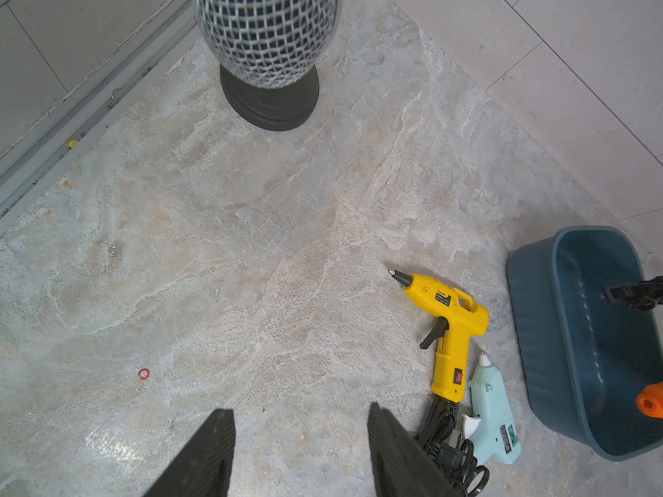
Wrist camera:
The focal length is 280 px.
The distance from the camera to point (338, 261) is 30.9 cm.
Measured from the camera, point (443, 449) is 29.0 cm away.
When point (58, 235) and point (126, 98) are compared by distance to the camera, the closer is point (58, 235).
From the lens, point (196, 328) is about 24.1 cm away.
